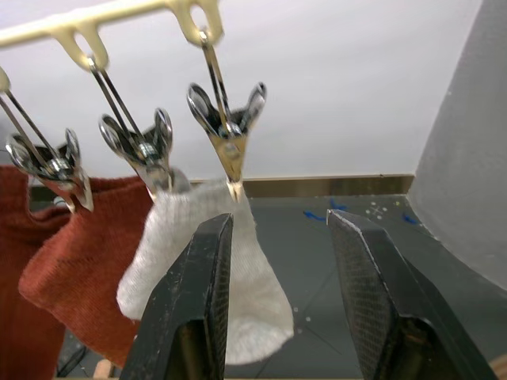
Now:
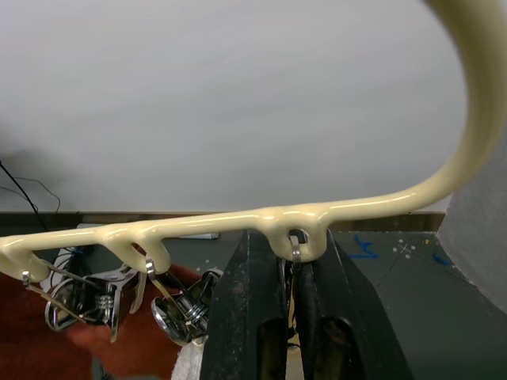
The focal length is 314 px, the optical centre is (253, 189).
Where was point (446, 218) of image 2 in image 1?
[415, 180]
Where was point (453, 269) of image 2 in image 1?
[420, 227]
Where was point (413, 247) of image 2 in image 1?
[384, 209]
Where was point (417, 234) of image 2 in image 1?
[389, 197]
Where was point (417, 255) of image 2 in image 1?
[388, 216]
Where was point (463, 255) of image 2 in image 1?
[430, 213]
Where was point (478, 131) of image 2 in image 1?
on the gripper
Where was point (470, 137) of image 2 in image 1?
on the gripper
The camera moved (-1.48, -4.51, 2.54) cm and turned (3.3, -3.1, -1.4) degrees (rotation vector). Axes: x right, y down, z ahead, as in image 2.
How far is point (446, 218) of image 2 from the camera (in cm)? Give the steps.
Match in image 1: (415, 180)
Lens distortion: small
With the camera's turn undone = (415, 180) rotated by (-3.3, 3.1, 1.4) degrees = (437, 202)
Shift in y = 202 - 218 = -16 px
Pixels from centre = 202 - 189 = 13 px
Depth = (focal length · move down - pixels from centre · move ahead) / shift = (314 · (-4.51) - 13 · 2.54) / (-16) = (-1416.14 - 33.02) / (-16) = -1449.16 / (-16) = 90.6 cm
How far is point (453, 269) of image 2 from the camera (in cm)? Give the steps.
Match in image 1: (420, 227)
Lens distortion: small
With the camera's turn undone = (420, 227) rotated by (-3.3, 3.1, 1.4) degrees = (443, 251)
Shift in y = 251 - 269 = -18 px
Pixels from centre = 251 - 189 = 62 px
Depth = (focal length · move down - pixels from centre · move ahead) / shift = (314 · (-4.51) - 62 · 2.54) / (-18) = (-1416.14 - 157.48) / (-18) = -1573.62 / (-18) = 87.4 cm
